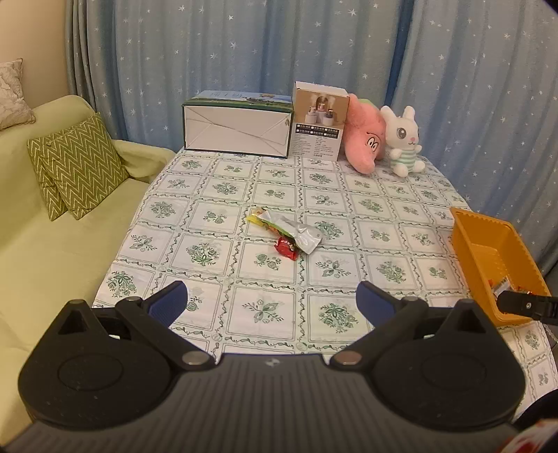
The estimated depth of the white carton at pixel 237,131 from the camera is 62.8 cm.
Of the small printed box at pixel 319,120 and the silver foil packet at pixel 296,232, the camera is closer to the silver foil packet.
A straight line from the small printed box at pixel 319,120 to the silver foil packet at pixel 296,232 would be 34.5 cm long.
The pink plush at pixel 364,139 is at a depth of 64.3 cm.
In the depth comparison of the white rabbit plush at pixel 401,139 and the small red packet at pixel 287,248, the closer one is the small red packet.
The spot at 236,36 sits 77.9 cm from the camera.
The estimated depth of the spot at 161,65 from the camera is 94.5 cm.
